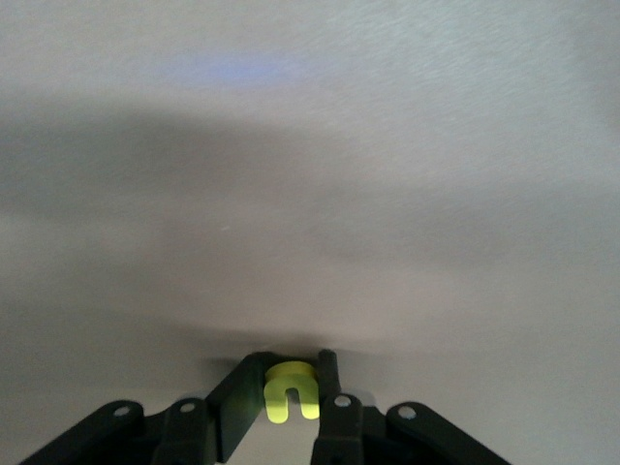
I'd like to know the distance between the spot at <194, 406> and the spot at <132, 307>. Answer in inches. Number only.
1.9
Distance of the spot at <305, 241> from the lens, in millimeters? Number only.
136
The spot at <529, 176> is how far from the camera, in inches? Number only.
5.3
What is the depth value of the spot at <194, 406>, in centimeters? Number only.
11.5
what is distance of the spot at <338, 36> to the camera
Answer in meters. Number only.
0.115
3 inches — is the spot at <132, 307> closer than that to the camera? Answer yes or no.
no
